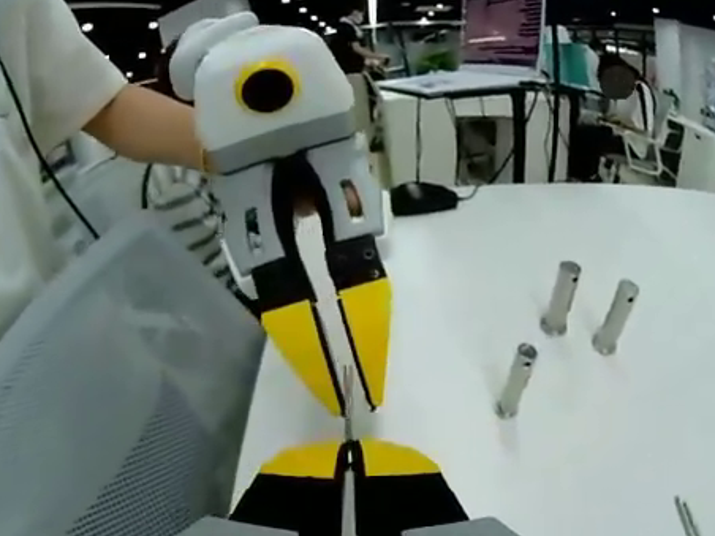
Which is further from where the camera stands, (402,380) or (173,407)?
(402,380)

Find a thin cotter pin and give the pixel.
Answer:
[348,402]

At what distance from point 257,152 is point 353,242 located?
6.9cm

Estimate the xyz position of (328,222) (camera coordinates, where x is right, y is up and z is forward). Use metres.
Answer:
(-0.013, 0.021, 0.153)

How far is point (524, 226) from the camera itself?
0.405m

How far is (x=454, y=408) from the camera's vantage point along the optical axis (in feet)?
0.703

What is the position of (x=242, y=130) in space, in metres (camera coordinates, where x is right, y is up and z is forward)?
(-0.052, 0.065, 0.140)

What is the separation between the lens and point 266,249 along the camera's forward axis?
0.463ft

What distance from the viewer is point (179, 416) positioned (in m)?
0.197

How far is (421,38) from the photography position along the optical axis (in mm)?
4302

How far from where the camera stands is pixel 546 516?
0.134 m

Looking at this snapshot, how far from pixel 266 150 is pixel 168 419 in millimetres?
188

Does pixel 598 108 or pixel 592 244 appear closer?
pixel 592 244

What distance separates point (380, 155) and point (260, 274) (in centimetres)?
340.7

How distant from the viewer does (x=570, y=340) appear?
0.243 metres

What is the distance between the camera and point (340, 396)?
0.396 ft

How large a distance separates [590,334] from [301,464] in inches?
10.88

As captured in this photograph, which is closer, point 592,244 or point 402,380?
point 402,380
